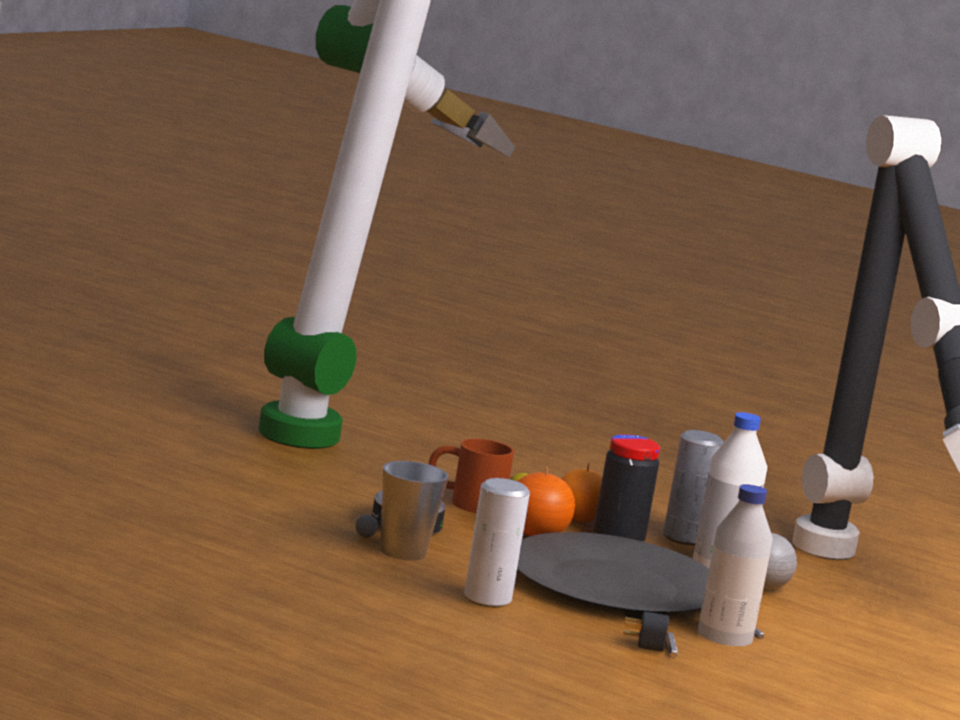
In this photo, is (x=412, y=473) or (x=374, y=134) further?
(x=374, y=134)

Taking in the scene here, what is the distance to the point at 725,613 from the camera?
102.52 inches

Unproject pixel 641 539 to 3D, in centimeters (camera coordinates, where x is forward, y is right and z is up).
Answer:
(289.4, 19.5, -21.7)

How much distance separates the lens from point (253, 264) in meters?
4.053

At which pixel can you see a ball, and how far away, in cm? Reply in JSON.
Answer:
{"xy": [366, 526], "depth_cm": 276.0}

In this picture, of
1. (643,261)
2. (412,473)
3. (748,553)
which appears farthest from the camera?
(643,261)

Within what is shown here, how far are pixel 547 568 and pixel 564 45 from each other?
3.700 meters

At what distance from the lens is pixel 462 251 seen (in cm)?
442.5

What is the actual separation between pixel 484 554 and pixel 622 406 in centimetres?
96.3

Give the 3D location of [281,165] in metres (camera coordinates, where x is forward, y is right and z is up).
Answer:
(4.987, -0.414, 0.405)

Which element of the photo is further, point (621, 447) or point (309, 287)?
point (309, 287)

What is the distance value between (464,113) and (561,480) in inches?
23.72

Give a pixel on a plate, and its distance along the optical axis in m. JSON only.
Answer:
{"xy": [614, 571], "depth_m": 2.781}

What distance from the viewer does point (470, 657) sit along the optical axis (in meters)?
2.459

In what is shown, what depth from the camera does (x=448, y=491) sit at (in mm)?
2993

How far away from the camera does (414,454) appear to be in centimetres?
312.5

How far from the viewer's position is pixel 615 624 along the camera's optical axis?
2.621m

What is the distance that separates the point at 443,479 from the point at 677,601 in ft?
0.978

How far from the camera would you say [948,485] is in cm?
338.2
